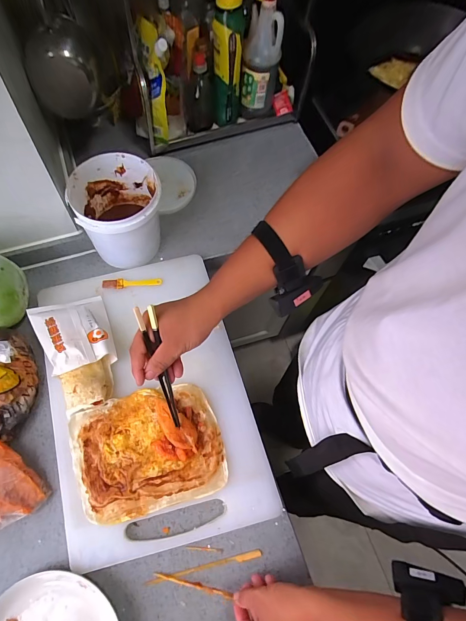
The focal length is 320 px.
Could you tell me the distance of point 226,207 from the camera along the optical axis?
0.80m

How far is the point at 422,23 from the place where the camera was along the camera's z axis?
936 millimetres

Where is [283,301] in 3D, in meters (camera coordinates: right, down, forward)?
(0.064, -0.003, 0.458)

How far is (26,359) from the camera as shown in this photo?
1.807ft

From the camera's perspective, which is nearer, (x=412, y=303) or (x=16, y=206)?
(x=412, y=303)

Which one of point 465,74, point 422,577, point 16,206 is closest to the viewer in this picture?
point 465,74

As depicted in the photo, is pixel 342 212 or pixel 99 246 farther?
pixel 99 246

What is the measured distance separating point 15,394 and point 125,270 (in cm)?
32.5

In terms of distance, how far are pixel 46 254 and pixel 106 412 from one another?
0.38 metres

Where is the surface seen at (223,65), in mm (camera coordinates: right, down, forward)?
(-35, -503, 805)

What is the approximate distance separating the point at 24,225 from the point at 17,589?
0.65m

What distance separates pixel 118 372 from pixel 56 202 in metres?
0.35

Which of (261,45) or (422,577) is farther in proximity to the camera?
(261,45)

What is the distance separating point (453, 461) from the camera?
0.858 ft

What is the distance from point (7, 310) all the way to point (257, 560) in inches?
24.12

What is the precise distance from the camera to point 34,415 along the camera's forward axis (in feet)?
1.73

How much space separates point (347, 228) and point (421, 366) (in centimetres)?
18.7

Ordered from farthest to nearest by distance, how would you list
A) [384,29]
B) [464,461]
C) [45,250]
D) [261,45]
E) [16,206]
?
[384,29], [261,45], [45,250], [16,206], [464,461]

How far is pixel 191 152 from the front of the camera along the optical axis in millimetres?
883

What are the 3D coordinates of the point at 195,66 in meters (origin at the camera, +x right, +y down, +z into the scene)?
(-0.094, -0.502, 0.800)

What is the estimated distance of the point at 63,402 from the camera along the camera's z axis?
0.52m

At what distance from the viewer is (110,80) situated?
0.91m

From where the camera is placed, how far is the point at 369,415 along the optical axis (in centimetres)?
32.3
